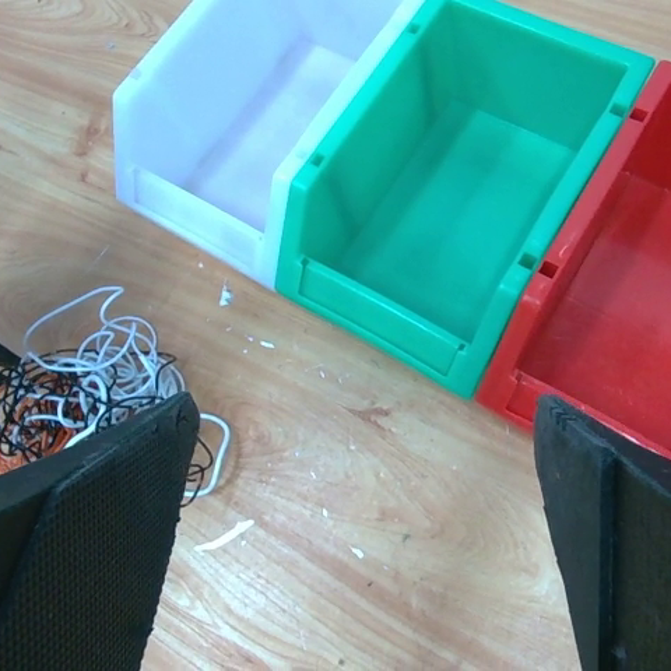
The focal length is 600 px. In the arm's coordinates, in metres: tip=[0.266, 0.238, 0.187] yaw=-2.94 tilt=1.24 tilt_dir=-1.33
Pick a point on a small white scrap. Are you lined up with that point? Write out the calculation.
Small white scrap: pixel (245, 524)
Spot straight below the gripper: (421, 490)
Gap right in the image ≈ -0.093 m
Gap up in the image ≈ -0.017 m
Image right, in the arm's axes = (cos(yaw), sin(yaw)) = (cos(-2.94), sin(-2.94)) = (-0.980, -0.200)
Image up, in the arm's axes = (-sin(yaw), cos(yaw)) = (0.200, -0.980)
Move = gap right × image right + gap up × image up = -0.093 × (-0.980, -0.200) + (-0.017) × (0.200, -0.980) = (0.088, 0.035) m
Goal = tip + move = (0.266, 0.238) + (0.088, 0.035) = (0.354, 0.273) m
Distance to move = √(0.088² + 0.035²) = 0.095 m
Lined up (within 0.02 m)? 0.095 ≥ 0.02, so no
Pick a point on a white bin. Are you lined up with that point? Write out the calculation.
White bin: pixel (232, 97)
Spot straight below the gripper: (421, 490)
Gap right in the image ≈ -0.114 m
Gap up in the image ≈ 0.245 m
Image right, in the arm's axes = (cos(yaw), sin(yaw)) = (cos(-2.94), sin(-2.94)) = (-0.980, -0.200)
Image up, in the arm's axes = (-sin(yaw), cos(yaw)) = (0.200, -0.980)
Move = gap right × image right + gap up × image up = -0.114 × (-0.980, -0.200) + 0.245 × (0.200, -0.980) = (0.161, -0.217) m
Goal = tip + move = (0.266, 0.238) + (0.161, -0.217) = (0.427, 0.021) m
Distance to move = √(0.161² + (-0.217)²) = 0.270 m
Lined up (within 0.02 m)? 0.270 ≥ 0.02, so no
